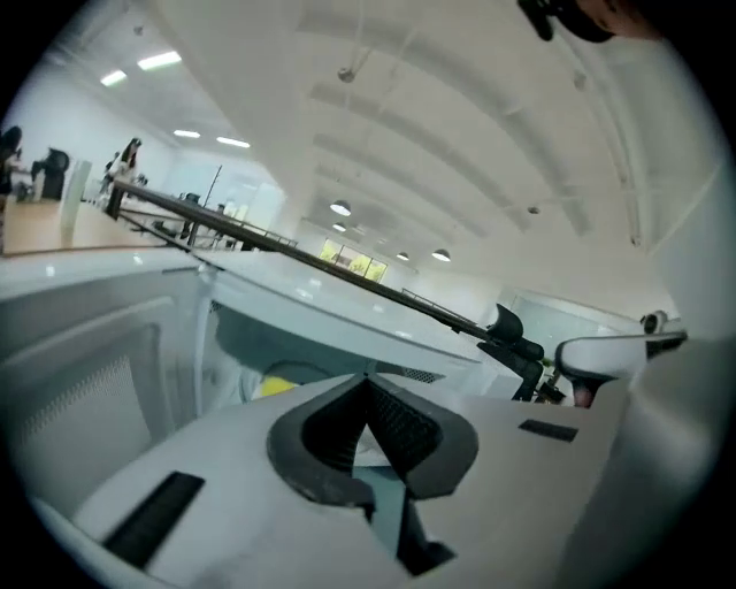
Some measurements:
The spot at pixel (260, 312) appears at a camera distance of 5.5in.
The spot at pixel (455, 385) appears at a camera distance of 7.9in.
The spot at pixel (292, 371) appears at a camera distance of 12.5in.
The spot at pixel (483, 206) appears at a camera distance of 133.3in.
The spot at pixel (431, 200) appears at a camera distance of 161.7in.
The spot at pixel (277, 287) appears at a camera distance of 5.7in.
